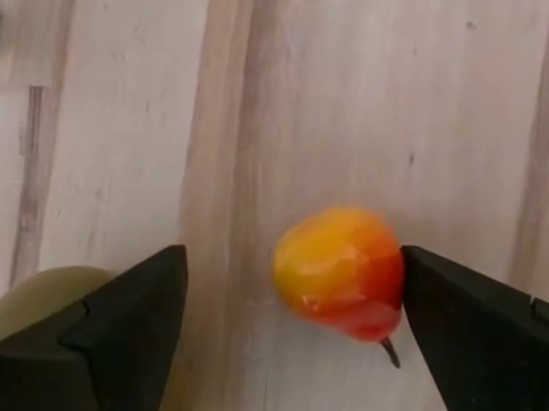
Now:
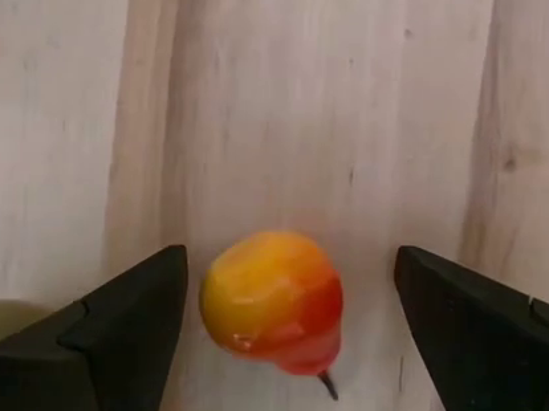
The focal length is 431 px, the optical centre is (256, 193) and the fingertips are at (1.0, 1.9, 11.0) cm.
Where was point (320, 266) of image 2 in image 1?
[384, 236]
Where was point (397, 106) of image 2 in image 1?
[457, 94]
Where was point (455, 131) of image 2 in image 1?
[514, 119]
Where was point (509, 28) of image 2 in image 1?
out of view
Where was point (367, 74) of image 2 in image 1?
[430, 64]
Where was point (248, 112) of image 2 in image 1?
[317, 98]
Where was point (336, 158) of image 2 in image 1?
[397, 144]
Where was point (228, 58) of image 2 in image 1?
[299, 49]
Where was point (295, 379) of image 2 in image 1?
[359, 344]
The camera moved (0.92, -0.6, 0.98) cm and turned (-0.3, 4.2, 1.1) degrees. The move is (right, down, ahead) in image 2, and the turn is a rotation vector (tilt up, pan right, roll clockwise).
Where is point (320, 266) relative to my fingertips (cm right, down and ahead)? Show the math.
Match in image 1: (384, 236)
Lens distortion: small
Corrected for the turn = (384, 236) rotated by (0.3, -4.2, -1.1) degrees = (351, 231)
Disparity in y = 231 - 266 = -35 px
Pixels from centre = 231 - 193 = 38 px
Depth = (focal length * move down - pixels from centre * move ahead) / disparity = (431 * (-0.6) - 38 * 0.98) / (-35) = (-258.6 - 37.24) / (-35) = -295.84 / (-35) = 8.5 cm
Right of the camera = (x - centre x) * depth / focal length = (320 - 256) * 8.5 / 431 = 1.3 cm
Down from the camera = (y - centre y) * depth / focal length = (266 - 193) * 8.5 / 431 = 1.4 cm
From the fingertips = (right, down, depth) - fingertips = (1.3, 1.4, 8.5) - (1.0, 1.9, 11.0) = (0.3, -0.5, -2.5) cm
Between the fingers? maybe
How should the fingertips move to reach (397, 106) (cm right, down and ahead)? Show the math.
Match in image 1: (457, 94)
Lens distortion: small
Corrected for the turn = (457, 94) rotated by (0.3, -4.2, -1.1) degrees = (418, 91)
Disparity in x = 418 - 397 = 21 px
Pixels from centre = 418 - 256 = 162 px
Depth = (focal length * move right - pixels from centre * move ahead) / disparity = (431 * 0.92 - 162 * 0.98) / 21 = (396.52 - 158.76) / 21 = 237.76 / 21 = 11.3 cm
Right of the camera = (x - centre x) * depth / focal length = (397 - 256) * 11.3 / 431 = 3.7 cm
Down from the camera = (y - centre y) * depth / focal length = (106 - 193) * 11.3 / 431 = -2.3 cm
From the fingertips = (right, down, depth) - fingertips = (3.7, -2.3, 11.3) - (1.0, 1.9, 11.0) = (2.7, -4.2, 0.3) cm
Between the fingers? no
